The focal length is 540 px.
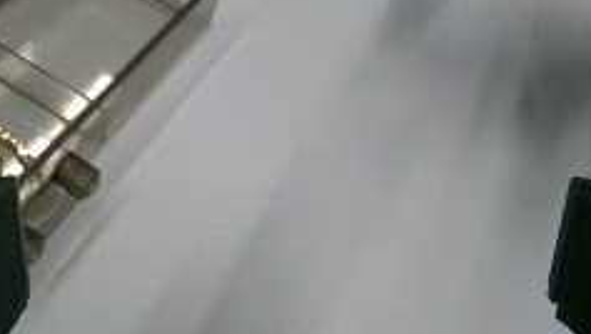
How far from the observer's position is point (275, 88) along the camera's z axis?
0.220 meters

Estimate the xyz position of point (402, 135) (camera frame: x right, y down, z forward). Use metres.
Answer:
(0.044, -0.013, 0.231)

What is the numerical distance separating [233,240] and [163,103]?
0.193 feet

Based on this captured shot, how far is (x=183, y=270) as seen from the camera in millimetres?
166

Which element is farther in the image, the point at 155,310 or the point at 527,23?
the point at 527,23

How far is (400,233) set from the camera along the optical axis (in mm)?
203

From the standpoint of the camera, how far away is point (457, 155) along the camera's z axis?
23.6 cm

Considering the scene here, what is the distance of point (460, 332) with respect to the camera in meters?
0.189

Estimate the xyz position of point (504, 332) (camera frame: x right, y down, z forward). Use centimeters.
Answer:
(7.2, 5.7, 19.6)

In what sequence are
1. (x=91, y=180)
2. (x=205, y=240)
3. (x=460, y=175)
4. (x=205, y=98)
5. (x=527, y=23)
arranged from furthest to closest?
(x=527, y=23), (x=460, y=175), (x=205, y=98), (x=205, y=240), (x=91, y=180)

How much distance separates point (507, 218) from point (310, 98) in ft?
0.303

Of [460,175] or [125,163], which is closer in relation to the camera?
[125,163]

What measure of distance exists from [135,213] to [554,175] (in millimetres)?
183

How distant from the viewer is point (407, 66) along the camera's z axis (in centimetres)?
25.7

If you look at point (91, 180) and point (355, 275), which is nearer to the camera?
point (91, 180)

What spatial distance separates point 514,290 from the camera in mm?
207

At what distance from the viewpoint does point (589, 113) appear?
28.4cm

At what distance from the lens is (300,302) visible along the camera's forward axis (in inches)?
6.86

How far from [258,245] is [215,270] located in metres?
0.017

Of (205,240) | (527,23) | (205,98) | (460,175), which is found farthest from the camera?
(527,23)

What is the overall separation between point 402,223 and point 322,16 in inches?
4.22

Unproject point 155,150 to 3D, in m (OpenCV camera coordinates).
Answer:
(-0.049, -0.006, 0.185)

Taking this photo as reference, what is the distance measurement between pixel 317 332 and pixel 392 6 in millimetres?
176
